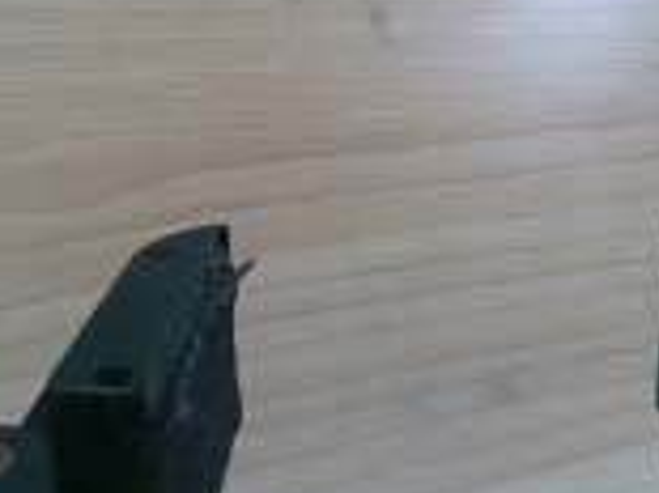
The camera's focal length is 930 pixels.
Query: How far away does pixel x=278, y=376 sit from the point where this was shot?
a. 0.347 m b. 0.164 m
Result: b
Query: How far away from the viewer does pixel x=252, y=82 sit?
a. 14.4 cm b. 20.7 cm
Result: b
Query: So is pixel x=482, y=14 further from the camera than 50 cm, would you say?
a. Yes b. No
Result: b
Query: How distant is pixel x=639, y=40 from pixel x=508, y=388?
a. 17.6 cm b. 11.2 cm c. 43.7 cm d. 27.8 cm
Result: b
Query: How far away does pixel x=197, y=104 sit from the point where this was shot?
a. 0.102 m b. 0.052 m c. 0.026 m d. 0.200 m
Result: d
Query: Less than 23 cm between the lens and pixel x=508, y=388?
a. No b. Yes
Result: b
